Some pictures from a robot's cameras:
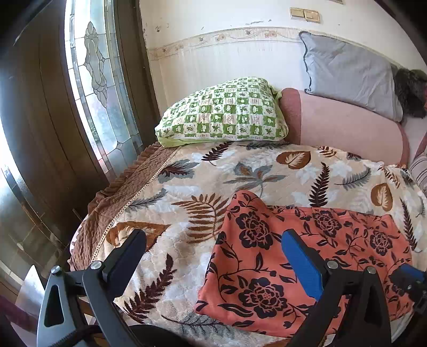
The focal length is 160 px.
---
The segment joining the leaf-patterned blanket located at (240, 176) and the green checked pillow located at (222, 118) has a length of 24 cm.
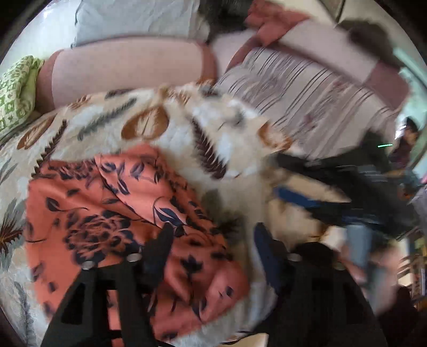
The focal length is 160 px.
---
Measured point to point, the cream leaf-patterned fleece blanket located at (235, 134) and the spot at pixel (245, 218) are 19 cm apart.
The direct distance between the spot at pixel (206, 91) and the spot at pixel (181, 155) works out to 40 cm.
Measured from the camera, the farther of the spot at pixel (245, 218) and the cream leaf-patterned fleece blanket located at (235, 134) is the cream leaf-patterned fleece blanket located at (235, 134).
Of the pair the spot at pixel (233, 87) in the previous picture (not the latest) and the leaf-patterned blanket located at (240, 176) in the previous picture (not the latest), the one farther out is the spot at pixel (233, 87) in the previous picture (not the latest).
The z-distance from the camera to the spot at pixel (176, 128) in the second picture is 38 cm.
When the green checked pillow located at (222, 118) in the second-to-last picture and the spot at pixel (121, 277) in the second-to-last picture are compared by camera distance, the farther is the green checked pillow located at (222, 118) in the second-to-last picture.
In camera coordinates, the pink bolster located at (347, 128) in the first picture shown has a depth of 52 cm.
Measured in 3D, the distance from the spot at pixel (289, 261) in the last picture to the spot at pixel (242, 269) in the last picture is 16 cm.
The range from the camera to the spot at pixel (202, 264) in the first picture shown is 27 cm.
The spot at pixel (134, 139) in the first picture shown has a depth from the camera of 97 cm.
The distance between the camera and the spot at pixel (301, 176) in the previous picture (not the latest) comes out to 45 cm.
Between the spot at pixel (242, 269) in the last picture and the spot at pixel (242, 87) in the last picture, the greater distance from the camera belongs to the spot at pixel (242, 87) in the last picture.
